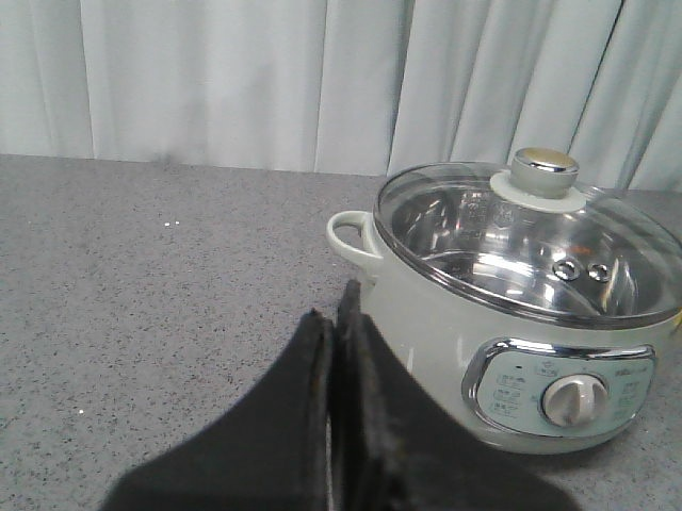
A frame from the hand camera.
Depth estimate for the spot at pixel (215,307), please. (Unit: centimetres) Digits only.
50.0
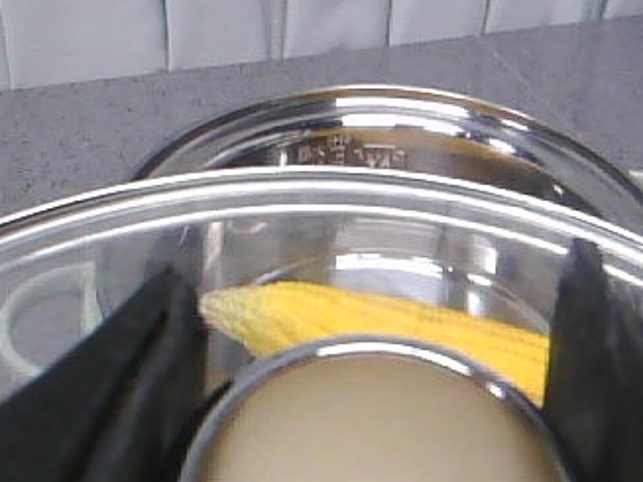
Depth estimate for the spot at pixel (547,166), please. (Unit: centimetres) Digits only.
45.2
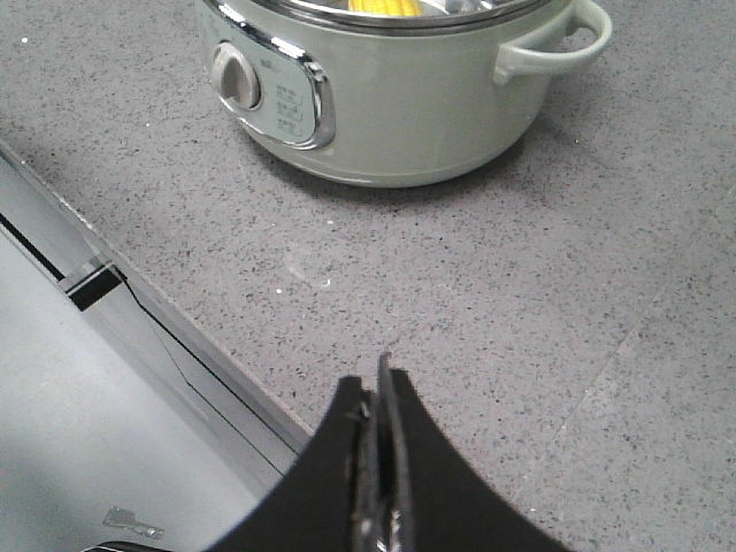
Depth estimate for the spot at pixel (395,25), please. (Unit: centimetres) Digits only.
28.3
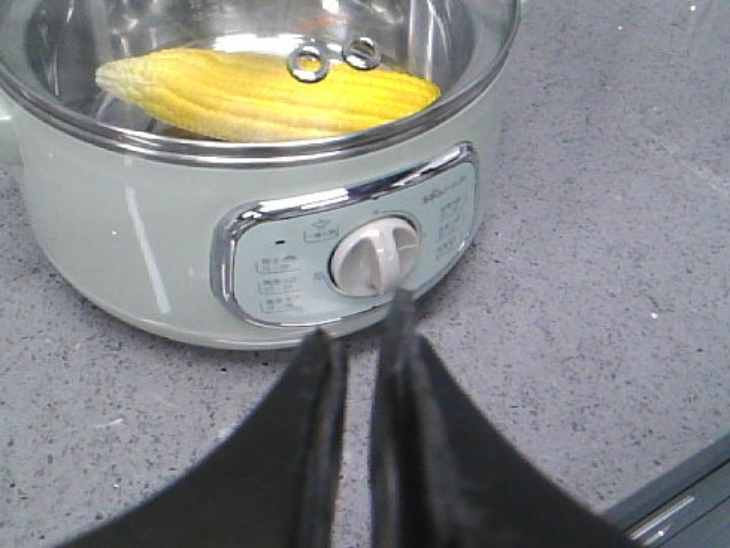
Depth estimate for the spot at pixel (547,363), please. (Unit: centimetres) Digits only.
36.6
